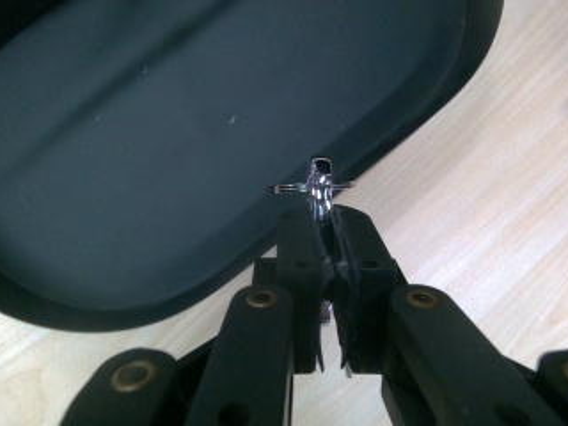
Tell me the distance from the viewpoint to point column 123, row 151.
188mm.
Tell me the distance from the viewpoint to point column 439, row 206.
224mm.
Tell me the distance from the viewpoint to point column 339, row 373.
217mm.
